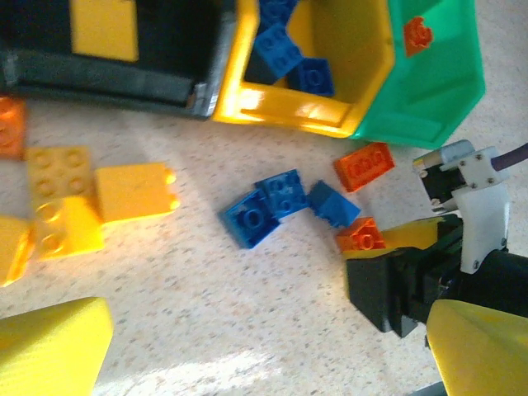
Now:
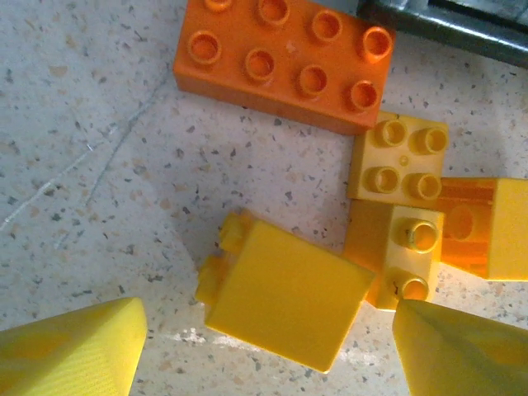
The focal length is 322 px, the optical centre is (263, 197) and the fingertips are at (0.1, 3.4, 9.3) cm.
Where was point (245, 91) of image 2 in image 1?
out of view
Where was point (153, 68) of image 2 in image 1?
out of view
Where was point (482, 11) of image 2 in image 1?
[48, 83]
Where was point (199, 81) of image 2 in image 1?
out of view
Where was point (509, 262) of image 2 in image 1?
[120, 210]
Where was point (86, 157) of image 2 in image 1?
out of view
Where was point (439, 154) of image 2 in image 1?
[85, 164]
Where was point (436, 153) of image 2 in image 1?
[82, 163]
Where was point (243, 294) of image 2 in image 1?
out of view
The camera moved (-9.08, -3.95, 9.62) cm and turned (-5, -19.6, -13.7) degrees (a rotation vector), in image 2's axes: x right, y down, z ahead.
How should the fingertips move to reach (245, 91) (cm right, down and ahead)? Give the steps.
Same point in image 1: out of view, so can't triangulate
Depth by eye ≈ 9.5 cm
Right of the camera = (x - centre x) × depth / focal length = (245 - 263) × 9.5 / 322 = -0.5 cm
Down from the camera = (y - centre y) × depth / focal length = (91 - 197) × 9.5 / 322 = -3.1 cm
Offset = (right, down, depth) - fingertips = (-0.5, -3.1, 9.5) - (0.1, 3.4, 9.3) = (-0.6, -6.5, 0.2) cm
Would closing now pinch that exact spot? no
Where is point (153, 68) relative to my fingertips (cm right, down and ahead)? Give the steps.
Same point in image 1: out of view, so can't triangulate
Depth by eye ≈ 10.6 cm
Right of the camera = (x - centre x) × depth / focal length = (153 - 263) × 10.6 / 322 = -3.6 cm
Down from the camera = (y - centre y) × depth / focal length = (68 - 197) × 10.6 / 322 = -4.2 cm
Offset = (right, down, depth) - fingertips = (-3.6, -4.2, 10.6) - (0.1, 3.4, 9.3) = (-3.7, -7.6, 1.3) cm
Would closing now pinch that exact spot? no
